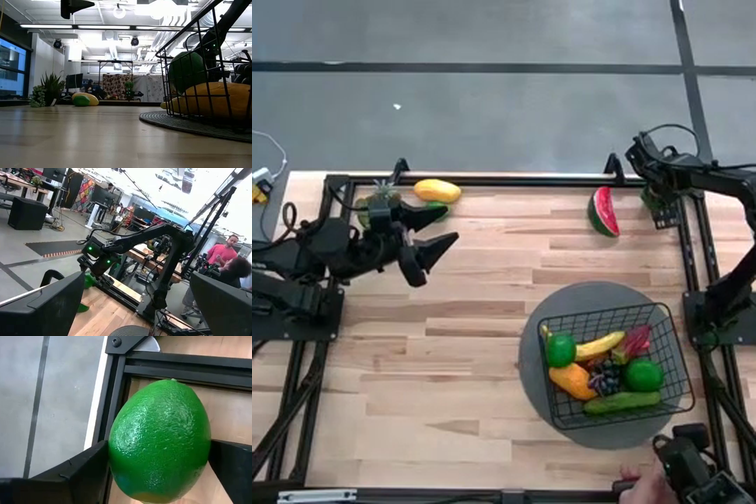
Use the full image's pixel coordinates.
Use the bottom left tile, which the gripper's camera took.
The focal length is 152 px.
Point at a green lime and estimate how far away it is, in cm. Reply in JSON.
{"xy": [159, 443], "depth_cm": 8.2}
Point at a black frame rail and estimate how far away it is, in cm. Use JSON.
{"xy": [178, 365], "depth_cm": 12.6}
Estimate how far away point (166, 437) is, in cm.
8.2
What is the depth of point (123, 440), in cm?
8.7
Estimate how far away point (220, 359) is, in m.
0.11
